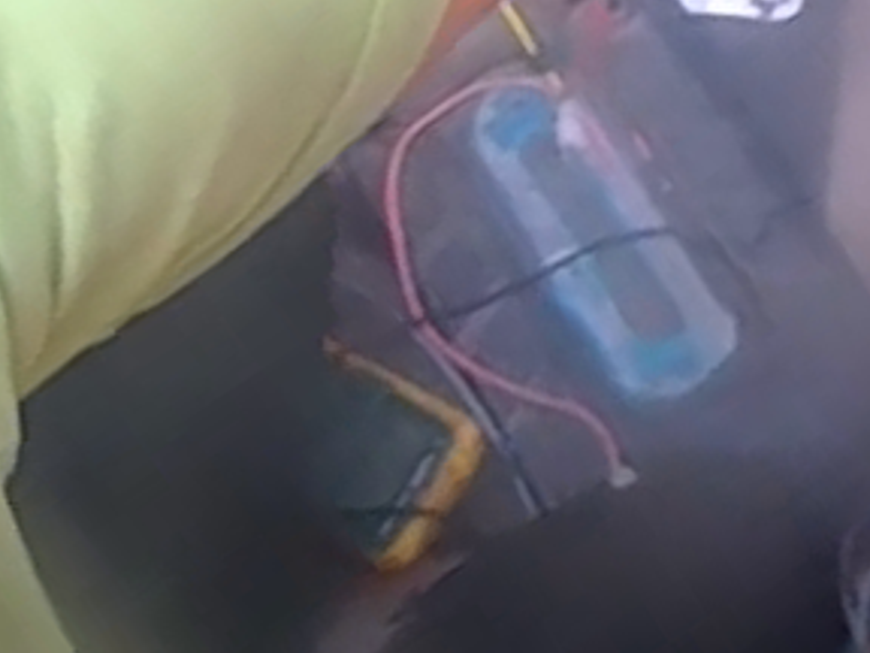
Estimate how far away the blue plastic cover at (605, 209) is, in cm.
103.4
